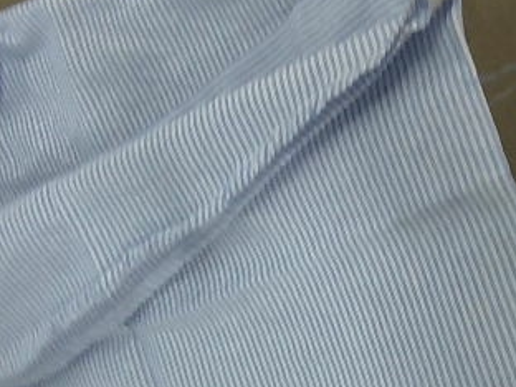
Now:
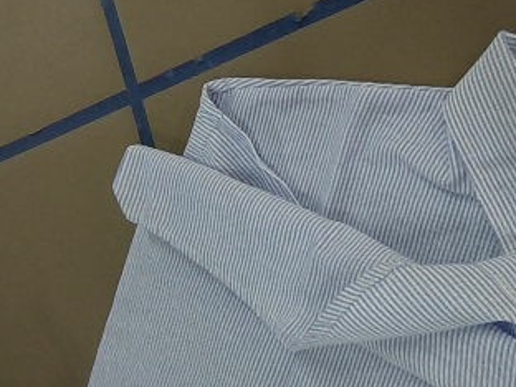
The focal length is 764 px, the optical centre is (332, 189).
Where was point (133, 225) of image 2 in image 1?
out of view
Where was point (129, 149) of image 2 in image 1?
out of view
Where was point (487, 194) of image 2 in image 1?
out of view
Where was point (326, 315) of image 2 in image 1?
out of view
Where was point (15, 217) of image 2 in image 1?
out of view
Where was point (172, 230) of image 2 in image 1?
out of view
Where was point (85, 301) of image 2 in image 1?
out of view
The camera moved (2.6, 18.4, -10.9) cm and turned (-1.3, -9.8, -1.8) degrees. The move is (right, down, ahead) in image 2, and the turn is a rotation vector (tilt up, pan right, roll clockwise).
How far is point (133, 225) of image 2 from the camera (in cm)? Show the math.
Same point in image 1: out of view, so can't triangulate
Depth ~ 48.1 cm
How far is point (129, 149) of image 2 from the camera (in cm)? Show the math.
Same point in image 1: out of view, so can't triangulate
Depth ~ 44.4 cm
